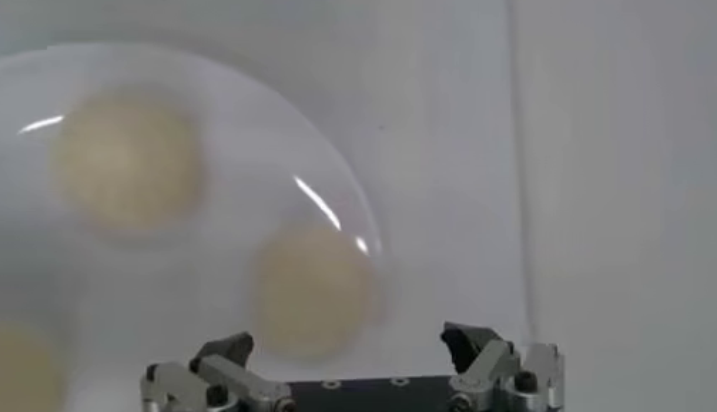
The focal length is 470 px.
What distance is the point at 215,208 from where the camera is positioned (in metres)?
0.307

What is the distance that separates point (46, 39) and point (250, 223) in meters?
0.170

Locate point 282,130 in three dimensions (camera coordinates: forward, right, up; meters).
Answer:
(0.335, -0.054, 0.054)

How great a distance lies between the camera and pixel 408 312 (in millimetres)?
374

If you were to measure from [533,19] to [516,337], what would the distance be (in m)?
0.332

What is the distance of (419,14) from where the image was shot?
1.469ft

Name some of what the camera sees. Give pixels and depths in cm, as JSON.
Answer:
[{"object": "baozi", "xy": [314, 290], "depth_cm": 33.3}]

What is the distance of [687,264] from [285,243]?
1.661 feet

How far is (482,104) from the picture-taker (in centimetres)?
46.5

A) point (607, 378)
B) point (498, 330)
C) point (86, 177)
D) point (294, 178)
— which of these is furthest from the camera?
point (607, 378)

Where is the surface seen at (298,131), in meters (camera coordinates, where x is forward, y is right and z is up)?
(0.340, -0.044, 0.053)

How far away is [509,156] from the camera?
0.470 m

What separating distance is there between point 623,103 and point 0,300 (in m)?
0.630

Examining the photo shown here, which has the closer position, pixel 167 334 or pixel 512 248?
pixel 167 334

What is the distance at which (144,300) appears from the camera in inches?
10.80

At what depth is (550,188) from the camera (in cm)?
48.3

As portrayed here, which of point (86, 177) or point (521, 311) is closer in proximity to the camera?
point (86, 177)

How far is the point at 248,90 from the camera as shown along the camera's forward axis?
326 millimetres
